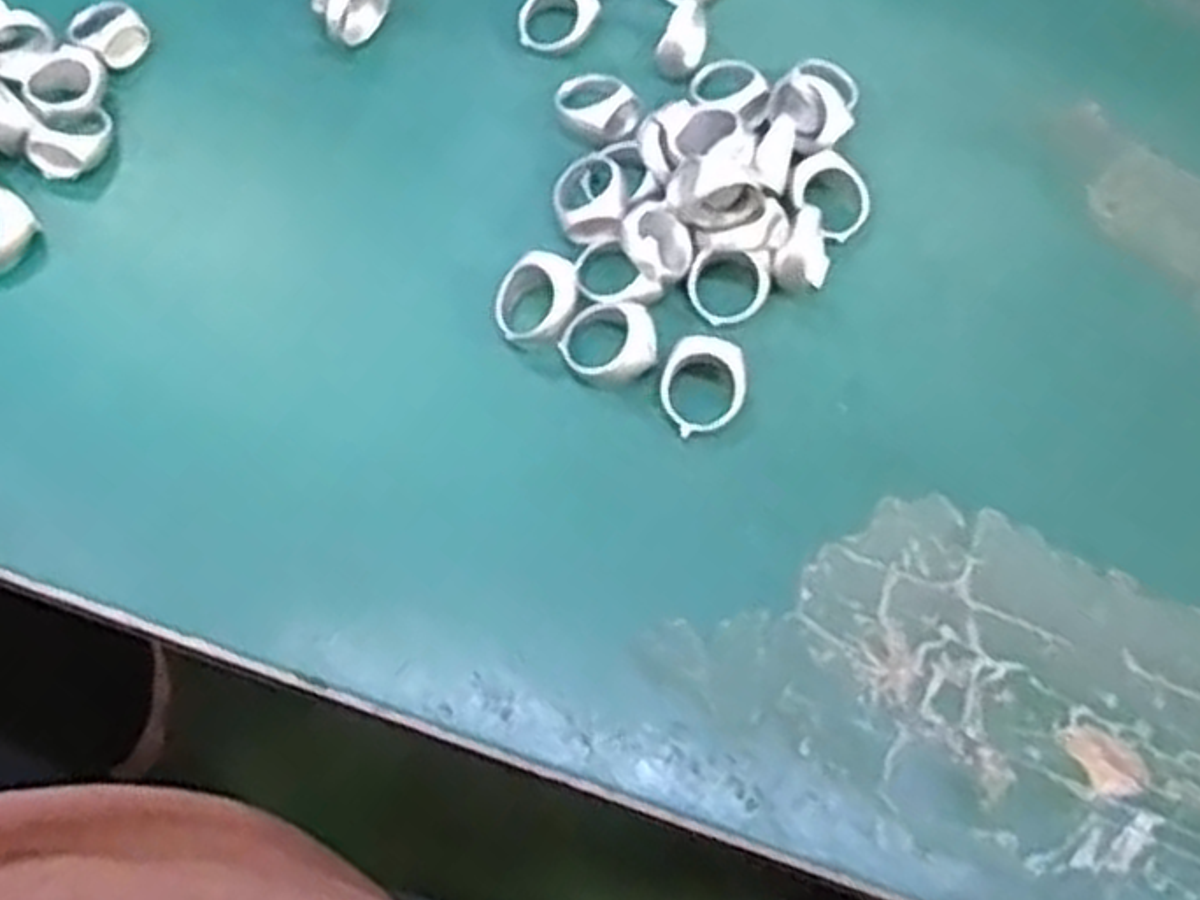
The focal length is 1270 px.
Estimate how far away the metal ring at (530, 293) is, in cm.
37.9
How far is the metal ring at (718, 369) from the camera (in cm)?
36.8
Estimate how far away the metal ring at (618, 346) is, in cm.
37.3
